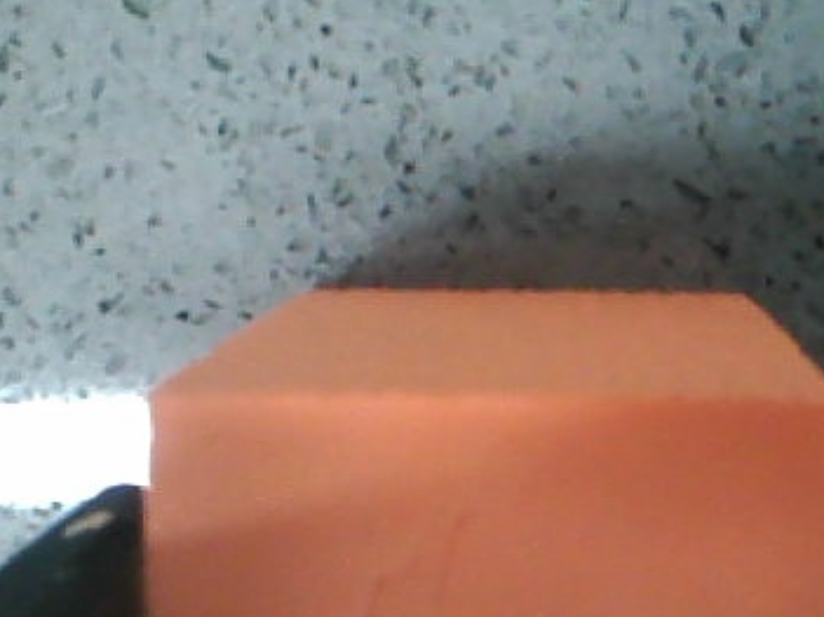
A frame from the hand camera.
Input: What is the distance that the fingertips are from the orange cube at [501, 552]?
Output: 20mm
